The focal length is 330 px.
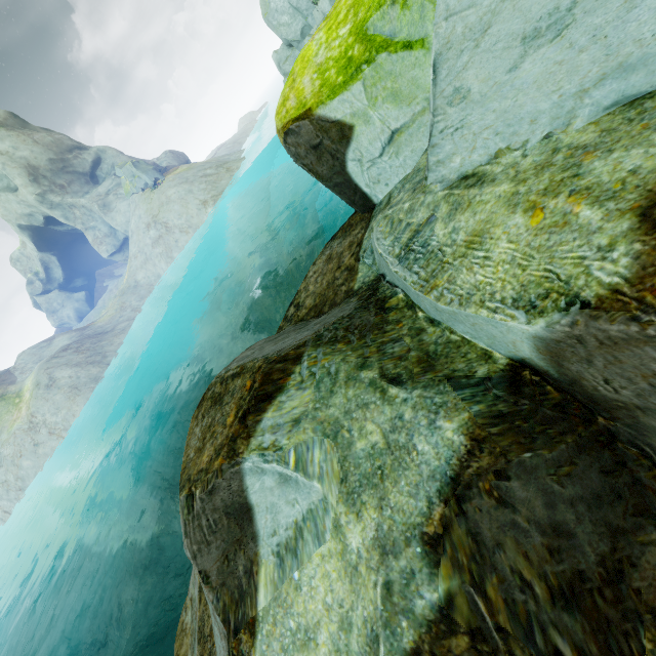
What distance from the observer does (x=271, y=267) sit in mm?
27500

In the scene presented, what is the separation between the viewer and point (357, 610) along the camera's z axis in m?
1.32

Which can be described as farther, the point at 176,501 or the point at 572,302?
the point at 176,501

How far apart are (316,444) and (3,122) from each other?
69237 mm

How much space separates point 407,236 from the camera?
214 centimetres

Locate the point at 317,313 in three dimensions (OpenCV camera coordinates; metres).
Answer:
(-0.12, -0.17, 3.70)

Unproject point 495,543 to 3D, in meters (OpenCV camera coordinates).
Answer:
(0.57, 0.73, 1.12)

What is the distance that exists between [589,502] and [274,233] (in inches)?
1251

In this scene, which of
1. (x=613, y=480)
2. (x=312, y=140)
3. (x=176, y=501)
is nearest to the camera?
(x=613, y=480)

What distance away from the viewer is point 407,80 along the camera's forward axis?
111 inches

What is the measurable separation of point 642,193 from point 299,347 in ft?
5.84

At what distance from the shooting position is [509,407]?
1.27 metres

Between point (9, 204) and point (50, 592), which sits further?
point (9, 204)

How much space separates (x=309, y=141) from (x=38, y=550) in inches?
1406

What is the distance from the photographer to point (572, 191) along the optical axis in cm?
125

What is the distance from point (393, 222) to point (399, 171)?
136 centimetres

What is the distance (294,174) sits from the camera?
84.1 ft

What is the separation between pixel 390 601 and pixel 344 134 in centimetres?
368

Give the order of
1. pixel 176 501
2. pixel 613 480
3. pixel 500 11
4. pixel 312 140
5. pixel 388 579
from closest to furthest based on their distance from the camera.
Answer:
pixel 613 480 < pixel 388 579 < pixel 500 11 < pixel 312 140 < pixel 176 501

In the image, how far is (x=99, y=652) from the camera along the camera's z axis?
63.1 feet

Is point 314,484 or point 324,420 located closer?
point 314,484

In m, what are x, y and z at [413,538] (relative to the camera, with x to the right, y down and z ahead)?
(0.33, 0.81, 1.25)

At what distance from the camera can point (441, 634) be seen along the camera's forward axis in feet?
3.60
